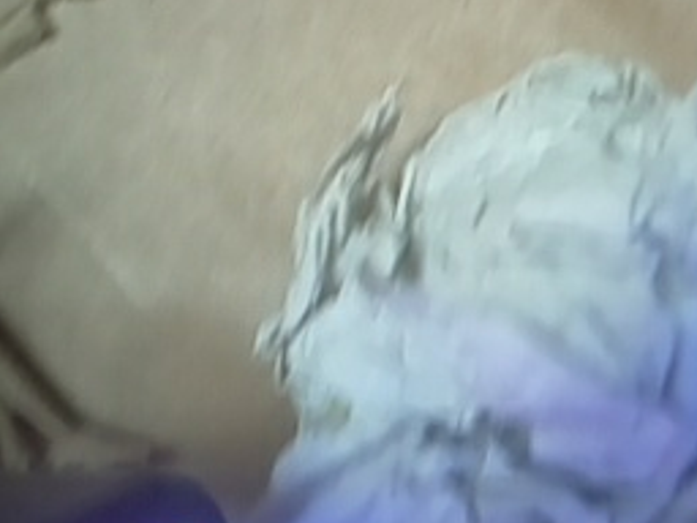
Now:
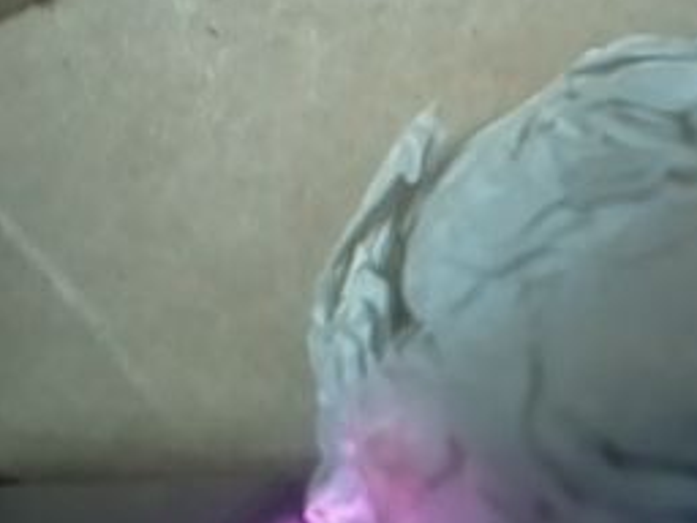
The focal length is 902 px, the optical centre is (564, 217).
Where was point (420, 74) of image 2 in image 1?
[285, 60]
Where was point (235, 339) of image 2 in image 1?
[179, 232]
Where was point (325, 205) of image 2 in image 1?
[231, 145]
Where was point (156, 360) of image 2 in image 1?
[131, 249]
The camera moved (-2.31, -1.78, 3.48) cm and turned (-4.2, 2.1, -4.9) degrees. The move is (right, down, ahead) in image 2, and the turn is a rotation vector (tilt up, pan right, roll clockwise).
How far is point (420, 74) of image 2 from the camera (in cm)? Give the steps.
In image 1: (285, 60)
Lens distortion: small
With the camera's turn undone = (285, 60) rotated by (4.2, -2.1, 4.9) degrees = (261, -37)
Parallax in x = 261 − 420 = -159 px
Pixels from centre = 261 − 564 = -303 px
Depth = (focal length × move right − pixels from centre × move ahead) ÷ parallax = (902 × (-2.31) − (-303) × 3.48) ÷ (-159) = (-2083.62 − (-1054.44)) ÷ (-159) = -1029.18 ÷ (-159) = 6.5 cm
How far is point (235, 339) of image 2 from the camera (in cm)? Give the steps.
In image 1: (179, 232)
Lens distortion: small
With the camera's turn undone = (179, 232) rotated by (4.2, -2.1, 4.9) degrees = (141, 131)
Parallax in y = 131 − 339 = -208 px
Pixels from centre = 131 − 217 = -86 px
Depth = (focal length × move down − pixels from centre × move ahead) ÷ parallax = (902 × (-1.78) − (-86) × 3.48) ÷ (-208) = (-1605.56 − (-299.28)) ÷ (-208) = -1306.28 ÷ (-208) = 6.3 cm
